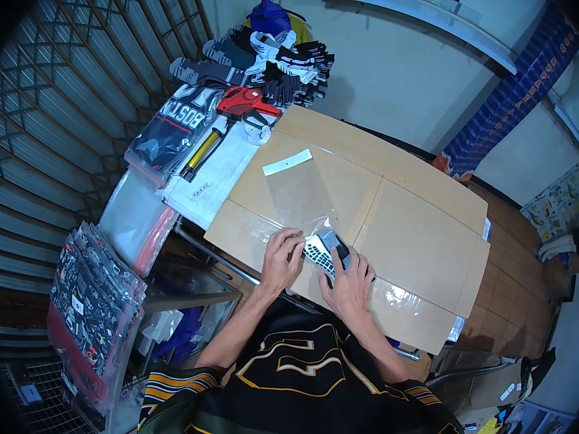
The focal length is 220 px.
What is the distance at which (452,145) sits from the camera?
118.4cm

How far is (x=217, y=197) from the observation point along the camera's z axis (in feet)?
2.02

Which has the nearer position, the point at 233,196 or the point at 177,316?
the point at 233,196

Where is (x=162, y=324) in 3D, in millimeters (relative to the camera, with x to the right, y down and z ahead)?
(-441, 365, 610)

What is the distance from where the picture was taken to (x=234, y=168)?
0.64 m

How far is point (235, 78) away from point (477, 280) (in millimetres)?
1066

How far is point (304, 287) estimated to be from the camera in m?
0.52

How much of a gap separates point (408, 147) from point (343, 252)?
1.60 m

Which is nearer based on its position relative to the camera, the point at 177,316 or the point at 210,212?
the point at 210,212

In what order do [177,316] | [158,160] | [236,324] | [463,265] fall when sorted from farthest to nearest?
[177,316]
[158,160]
[463,265]
[236,324]

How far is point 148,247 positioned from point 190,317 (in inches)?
16.35

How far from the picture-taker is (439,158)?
1.34m

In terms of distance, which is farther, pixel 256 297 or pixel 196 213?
pixel 196 213

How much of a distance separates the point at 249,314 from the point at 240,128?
552mm

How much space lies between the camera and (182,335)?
0.82 meters

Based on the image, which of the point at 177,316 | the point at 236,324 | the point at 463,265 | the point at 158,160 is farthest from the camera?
the point at 177,316

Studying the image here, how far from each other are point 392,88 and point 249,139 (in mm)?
1287

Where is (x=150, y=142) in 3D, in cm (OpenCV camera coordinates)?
(-49.6, -26.9, 64.9)

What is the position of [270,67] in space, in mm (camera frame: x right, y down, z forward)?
(-74, -560, 692)

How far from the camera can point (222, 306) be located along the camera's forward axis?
4.345 feet

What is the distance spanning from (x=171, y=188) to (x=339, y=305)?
58.4cm

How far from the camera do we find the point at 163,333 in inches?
24.78

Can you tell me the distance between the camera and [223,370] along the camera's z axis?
1.194ft
